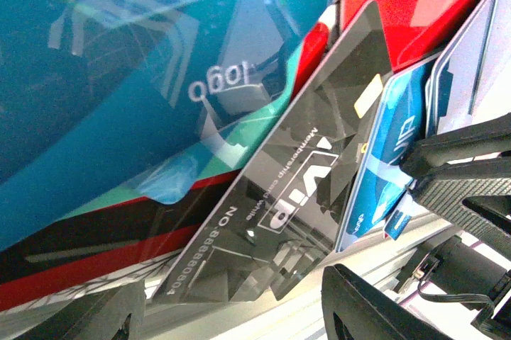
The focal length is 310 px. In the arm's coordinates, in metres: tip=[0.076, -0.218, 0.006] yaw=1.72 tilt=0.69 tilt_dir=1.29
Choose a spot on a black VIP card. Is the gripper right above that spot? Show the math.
Black VIP card: at (281, 205)
Going straight down, the gripper lands at: (234, 279)
Gap right in the image ≈ 0.018 m
Gap up in the image ≈ 0.023 m
Image right, in the arm's axes = (cos(yaw), sin(yaw)) = (cos(1.72), sin(1.72)) = (-0.149, 0.989)
Image up, in the arm's axes = (-sin(yaw), cos(yaw)) = (-0.989, -0.149)
Move = gap right × image right + gap up × image up = 0.018 × (-0.149, 0.989) + 0.023 × (-0.989, -0.149) = (-0.025, 0.014) m
Goal = tip + move = (0.076, -0.218) + (-0.025, 0.014) = (0.051, -0.204) m
Distance to move = √((-0.025)² + 0.014²) = 0.029 m
Lined up (within 0.02 m)? 0.029 ≥ 0.02, so no
